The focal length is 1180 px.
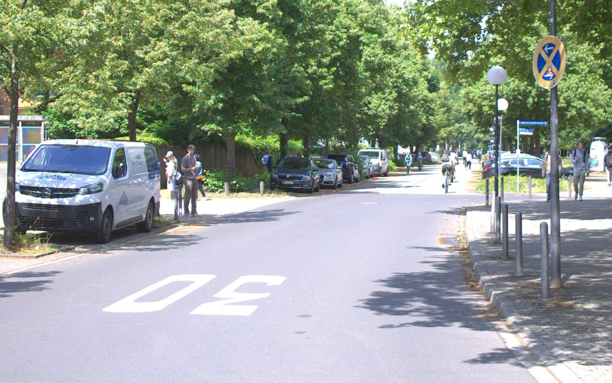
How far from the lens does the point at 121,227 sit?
72.4 feet

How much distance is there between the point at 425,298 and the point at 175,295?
8.98 feet

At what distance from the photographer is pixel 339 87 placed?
5222 centimetres

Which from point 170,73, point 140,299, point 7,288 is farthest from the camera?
point 170,73

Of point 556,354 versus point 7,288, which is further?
point 7,288

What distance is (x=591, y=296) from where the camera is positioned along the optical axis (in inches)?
485

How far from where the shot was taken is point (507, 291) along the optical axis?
507 inches

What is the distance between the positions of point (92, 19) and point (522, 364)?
1139 cm

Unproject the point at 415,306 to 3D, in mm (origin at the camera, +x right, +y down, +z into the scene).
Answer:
(1158, 1203, 12479)

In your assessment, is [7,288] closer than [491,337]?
No

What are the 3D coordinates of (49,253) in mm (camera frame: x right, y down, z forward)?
(-4054, 978, 18714)

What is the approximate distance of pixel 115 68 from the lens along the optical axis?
974 inches

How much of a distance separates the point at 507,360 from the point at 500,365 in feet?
0.87

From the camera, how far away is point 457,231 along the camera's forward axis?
974 inches

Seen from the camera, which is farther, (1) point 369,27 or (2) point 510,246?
(1) point 369,27

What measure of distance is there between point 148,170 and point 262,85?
20630 millimetres

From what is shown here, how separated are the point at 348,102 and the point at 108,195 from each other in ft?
139

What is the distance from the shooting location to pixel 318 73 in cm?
5186

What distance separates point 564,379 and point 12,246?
42.3ft

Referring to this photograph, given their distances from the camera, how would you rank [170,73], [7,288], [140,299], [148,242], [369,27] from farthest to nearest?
[369,27]
[170,73]
[148,242]
[7,288]
[140,299]

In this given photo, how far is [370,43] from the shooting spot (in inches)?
2158

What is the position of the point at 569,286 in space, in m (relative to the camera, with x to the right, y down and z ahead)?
(2.95, 1.05, 13.29)

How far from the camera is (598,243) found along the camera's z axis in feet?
63.3
